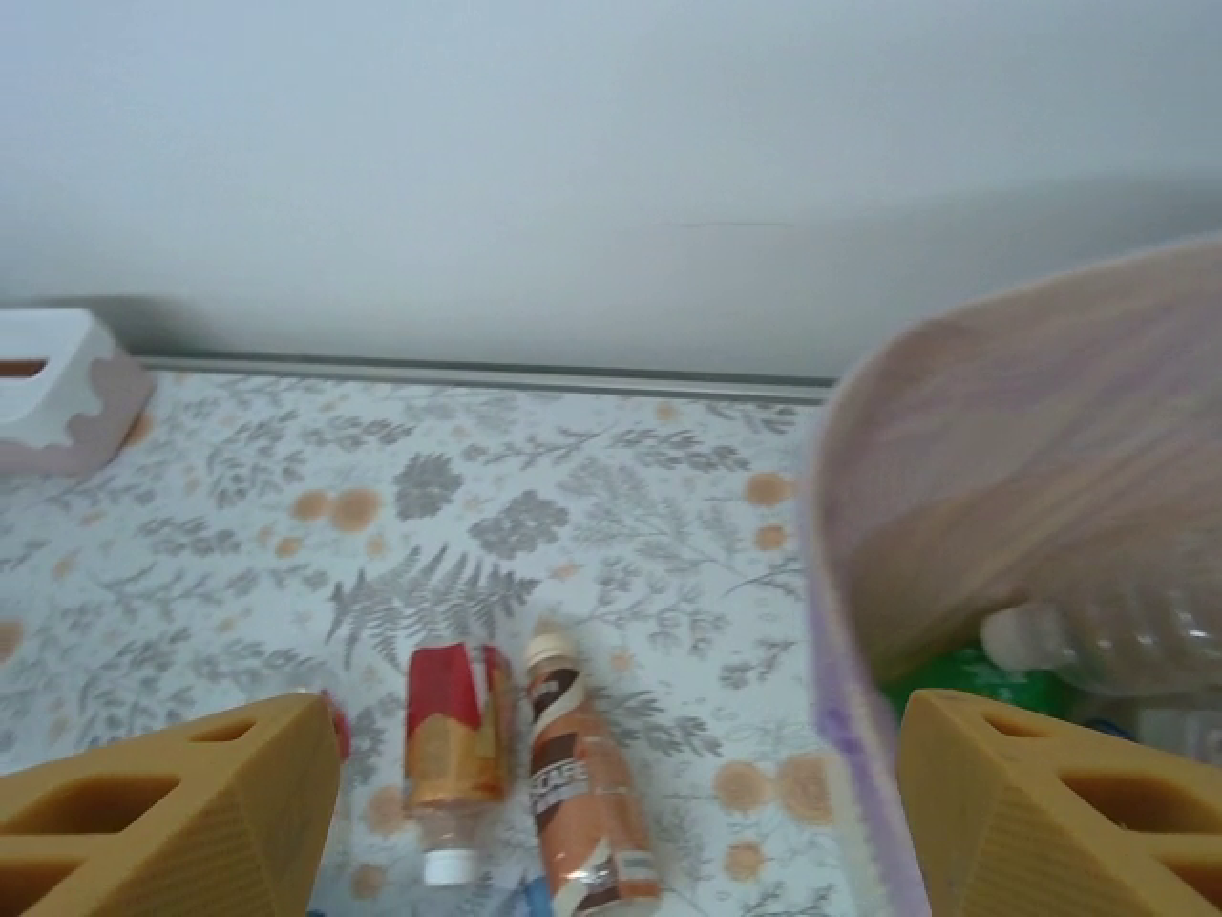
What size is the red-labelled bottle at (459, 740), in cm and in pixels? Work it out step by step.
True size ≈ 12.8 cm
Edges: (459, 642), (459, 883)
Size in the image = 883 − 642 = 241 px
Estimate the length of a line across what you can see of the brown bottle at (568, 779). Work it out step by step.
True size ≈ 5.3 cm
Edges: (531, 787), (627, 767)
Size in the image = √((627 − 531)² + (787 − 767)²) = 98 px
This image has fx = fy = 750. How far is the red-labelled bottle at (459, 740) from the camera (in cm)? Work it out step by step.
Depth = focal length × true size / size in the image = 750 × 12.8 / 241 = 39.8 cm
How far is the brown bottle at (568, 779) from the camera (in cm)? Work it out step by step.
Depth = focal length × true size / size in the image = 750 × 5.3 / 98 = 40.6 cm
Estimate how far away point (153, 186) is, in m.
0.610
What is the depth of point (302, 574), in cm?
57.0
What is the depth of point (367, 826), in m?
0.460
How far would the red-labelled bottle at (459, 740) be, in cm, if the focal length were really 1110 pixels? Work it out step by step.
Depth = focal length × true size / size in the image = 1110 × 12.8 / 241 = 59.0 cm
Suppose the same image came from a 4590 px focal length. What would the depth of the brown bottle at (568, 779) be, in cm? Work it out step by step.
Depth = focal length × true size / size in the image = 4590 × 5.3 / 98 = 248.2 cm
